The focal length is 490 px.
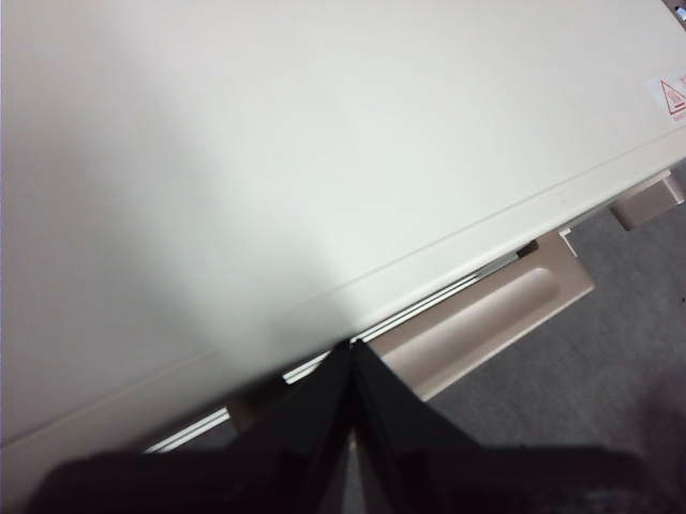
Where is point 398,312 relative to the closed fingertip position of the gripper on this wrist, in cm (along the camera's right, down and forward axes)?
(1.2, -1.4, 1.3)

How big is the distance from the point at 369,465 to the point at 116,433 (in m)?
0.06

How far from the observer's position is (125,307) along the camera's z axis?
0.11 m

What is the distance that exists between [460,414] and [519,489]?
323 mm

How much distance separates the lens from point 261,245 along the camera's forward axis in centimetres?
12.7

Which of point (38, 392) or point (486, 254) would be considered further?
point (486, 254)

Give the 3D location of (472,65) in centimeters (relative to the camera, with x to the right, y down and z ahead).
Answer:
(4.2, -6.7, 17.0)

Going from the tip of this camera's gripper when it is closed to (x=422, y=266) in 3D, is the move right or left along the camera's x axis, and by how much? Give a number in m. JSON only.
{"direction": "right", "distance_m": 0.019}

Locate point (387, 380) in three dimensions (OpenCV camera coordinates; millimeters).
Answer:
(8, 26, 104)

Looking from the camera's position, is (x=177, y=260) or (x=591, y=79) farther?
(x=591, y=79)

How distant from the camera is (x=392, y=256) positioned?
137 millimetres

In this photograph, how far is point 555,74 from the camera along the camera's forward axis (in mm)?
183

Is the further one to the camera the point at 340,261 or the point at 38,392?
the point at 340,261

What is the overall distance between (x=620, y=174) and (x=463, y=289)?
7.1 cm

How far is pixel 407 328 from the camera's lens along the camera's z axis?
0.16m

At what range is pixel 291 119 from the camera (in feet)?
0.46

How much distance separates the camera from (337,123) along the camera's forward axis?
14.5 centimetres

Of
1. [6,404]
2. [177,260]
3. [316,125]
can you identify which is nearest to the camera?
[6,404]

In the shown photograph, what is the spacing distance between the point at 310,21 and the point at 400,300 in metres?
0.09

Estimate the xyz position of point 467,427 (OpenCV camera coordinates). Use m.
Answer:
(0.085, 0.123, 0.354)

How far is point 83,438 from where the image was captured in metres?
0.10

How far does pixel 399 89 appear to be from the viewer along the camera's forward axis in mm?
156

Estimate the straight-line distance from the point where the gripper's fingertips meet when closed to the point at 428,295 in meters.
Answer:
0.03

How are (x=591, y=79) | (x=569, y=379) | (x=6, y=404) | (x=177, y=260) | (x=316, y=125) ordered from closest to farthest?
(x=6, y=404), (x=177, y=260), (x=316, y=125), (x=591, y=79), (x=569, y=379)

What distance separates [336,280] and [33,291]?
2.75 inches

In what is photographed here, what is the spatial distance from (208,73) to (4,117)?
5.1 centimetres

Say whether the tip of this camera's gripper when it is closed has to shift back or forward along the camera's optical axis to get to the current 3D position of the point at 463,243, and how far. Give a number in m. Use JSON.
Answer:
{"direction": "forward", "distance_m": 0.022}
